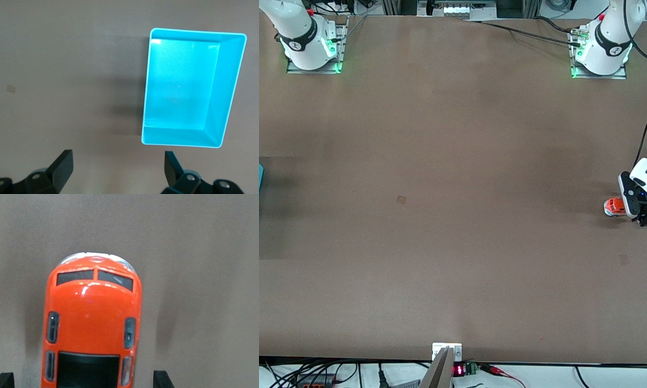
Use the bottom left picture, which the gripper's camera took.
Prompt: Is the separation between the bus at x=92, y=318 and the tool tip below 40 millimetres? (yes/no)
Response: no

